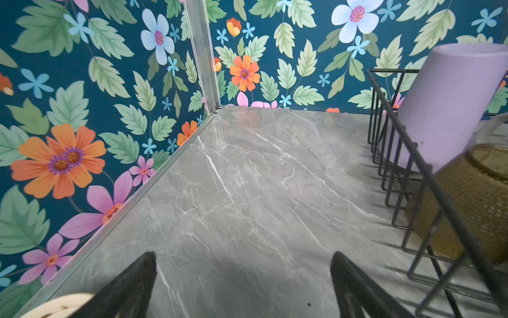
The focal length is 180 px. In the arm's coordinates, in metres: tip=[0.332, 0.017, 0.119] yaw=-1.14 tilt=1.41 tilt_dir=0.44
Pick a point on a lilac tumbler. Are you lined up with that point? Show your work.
Lilac tumbler: at (452, 91)
Where the gripper would land if lowered vertically: below the picture
Error right in the picture ~ 0.226 m
Error up in the picture ~ 0.144 m
Picture right, in the arm's axes = (cos(yaw), sin(yaw)) = (cos(-1.14), sin(-1.14)) = (0.418, -0.909)
Picture up, in the arm's axes = (-sin(yaw), cos(yaw)) = (0.909, 0.418)
Move = error right * picture right + error up * picture up = 0.226 * (0.418, -0.909) + 0.144 * (0.909, 0.418) = (0.225, -0.145) m
New position = tip + move = (0.332, 0.017) + (0.225, -0.145) = (0.557, -0.128) m
Length of the move = sqrt(0.225**2 + (-0.145)**2) = 0.268 m
Lined up (within 0.02 m)? 0.268 >= 0.02, so no
